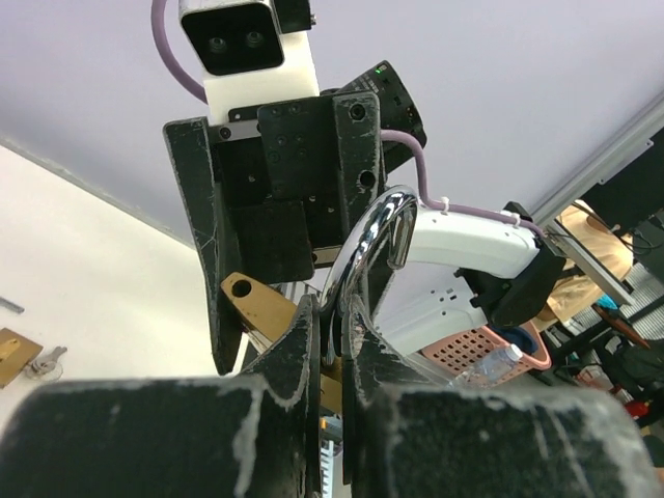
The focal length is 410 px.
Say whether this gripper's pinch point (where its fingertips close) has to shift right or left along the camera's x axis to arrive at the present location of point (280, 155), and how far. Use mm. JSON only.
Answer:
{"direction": "left", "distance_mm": 27}

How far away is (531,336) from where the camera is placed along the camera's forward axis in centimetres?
95.6

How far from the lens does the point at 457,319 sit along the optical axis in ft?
1.60

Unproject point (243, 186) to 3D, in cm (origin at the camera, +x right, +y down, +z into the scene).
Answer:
(-5.0, -3.3, 21.4)

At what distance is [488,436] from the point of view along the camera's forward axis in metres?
0.03

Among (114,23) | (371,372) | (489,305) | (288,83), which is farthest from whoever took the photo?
(114,23)

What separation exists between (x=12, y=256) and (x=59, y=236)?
7.3 cm

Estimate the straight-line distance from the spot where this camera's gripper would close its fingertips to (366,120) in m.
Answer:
0.09

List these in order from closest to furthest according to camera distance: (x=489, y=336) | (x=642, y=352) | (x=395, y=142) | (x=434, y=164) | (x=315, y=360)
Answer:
1. (x=315, y=360)
2. (x=395, y=142)
3. (x=434, y=164)
4. (x=489, y=336)
5. (x=642, y=352)

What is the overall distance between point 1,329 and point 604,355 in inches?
159.96

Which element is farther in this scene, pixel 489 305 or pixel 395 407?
pixel 489 305

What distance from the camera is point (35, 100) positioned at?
66.5cm

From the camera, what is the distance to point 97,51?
622mm

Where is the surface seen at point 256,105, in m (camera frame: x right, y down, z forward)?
(-0.042, -0.073, 0.206)

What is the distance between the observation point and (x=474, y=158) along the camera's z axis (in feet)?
2.41

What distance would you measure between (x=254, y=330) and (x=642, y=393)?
13.122 feet

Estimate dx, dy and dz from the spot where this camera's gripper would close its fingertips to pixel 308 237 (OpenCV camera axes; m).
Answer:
(-0.014, -0.025, 0.076)

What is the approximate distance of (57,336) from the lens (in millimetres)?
486

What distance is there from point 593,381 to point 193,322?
4042 millimetres

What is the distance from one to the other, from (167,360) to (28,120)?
1.615ft

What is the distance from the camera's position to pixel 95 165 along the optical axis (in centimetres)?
72.7

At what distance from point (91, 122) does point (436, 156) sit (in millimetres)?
602

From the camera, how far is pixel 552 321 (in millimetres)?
1543

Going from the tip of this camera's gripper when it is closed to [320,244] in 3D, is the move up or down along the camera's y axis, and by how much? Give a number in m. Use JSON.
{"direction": "up", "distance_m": 0.021}

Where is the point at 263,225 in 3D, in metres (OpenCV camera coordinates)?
(-0.041, -0.012, 0.220)

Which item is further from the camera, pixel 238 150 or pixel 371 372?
pixel 238 150

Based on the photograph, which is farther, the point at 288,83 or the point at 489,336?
the point at 489,336
